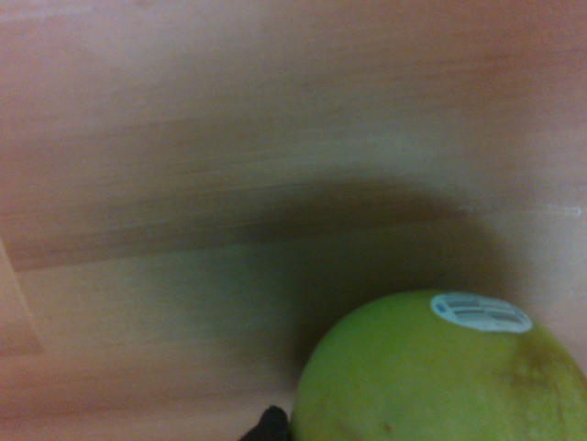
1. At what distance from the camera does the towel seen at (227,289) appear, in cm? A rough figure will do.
not in the image
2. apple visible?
yes
